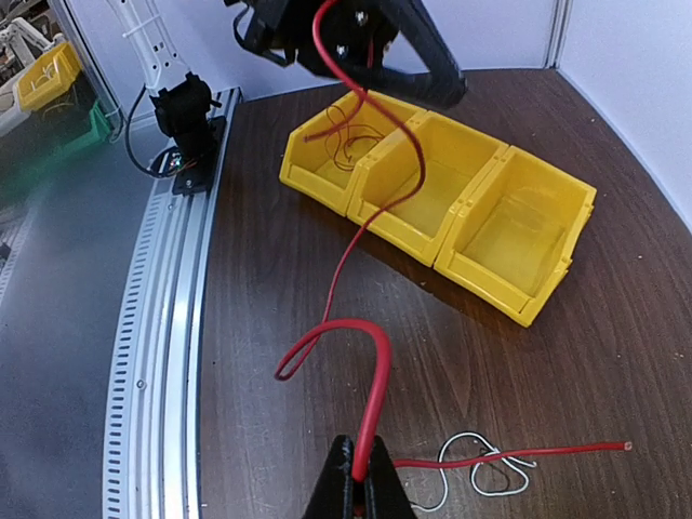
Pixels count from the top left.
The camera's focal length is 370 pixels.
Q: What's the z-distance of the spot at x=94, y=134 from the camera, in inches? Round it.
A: Maybe 24 inches.
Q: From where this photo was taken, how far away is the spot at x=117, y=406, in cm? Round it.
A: Roughly 35 centimeters.
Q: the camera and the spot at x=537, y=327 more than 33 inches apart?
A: no
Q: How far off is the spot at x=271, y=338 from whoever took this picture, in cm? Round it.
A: The camera is 38 centimeters from the spot at x=271, y=338.
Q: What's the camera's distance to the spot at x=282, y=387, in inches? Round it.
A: 14 inches, roughly.
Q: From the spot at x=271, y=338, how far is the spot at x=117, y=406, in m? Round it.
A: Around 0.21 meters.
